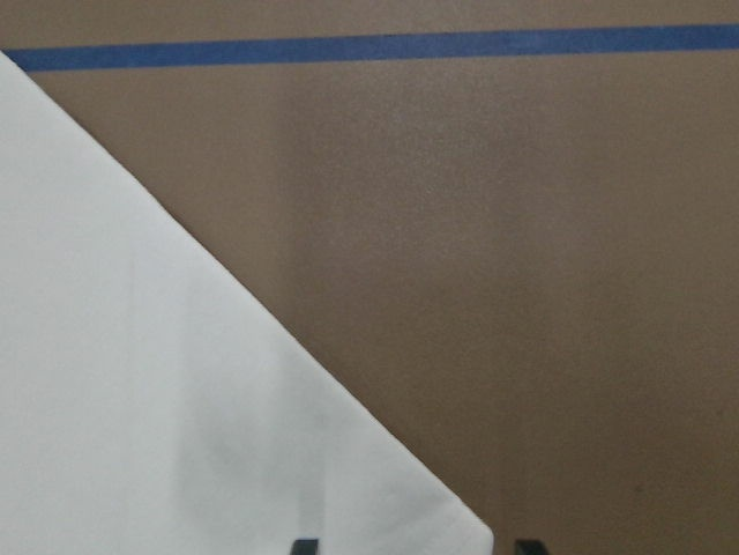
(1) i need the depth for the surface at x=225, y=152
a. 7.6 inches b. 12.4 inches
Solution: a
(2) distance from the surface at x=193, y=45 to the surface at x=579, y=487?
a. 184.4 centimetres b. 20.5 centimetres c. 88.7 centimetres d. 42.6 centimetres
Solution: b
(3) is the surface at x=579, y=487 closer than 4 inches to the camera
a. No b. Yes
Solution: a
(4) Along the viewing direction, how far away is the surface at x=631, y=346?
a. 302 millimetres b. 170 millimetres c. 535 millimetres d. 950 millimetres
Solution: b
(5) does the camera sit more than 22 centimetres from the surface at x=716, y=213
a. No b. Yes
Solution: a
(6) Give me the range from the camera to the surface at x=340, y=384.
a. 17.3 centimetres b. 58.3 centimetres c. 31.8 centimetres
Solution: a
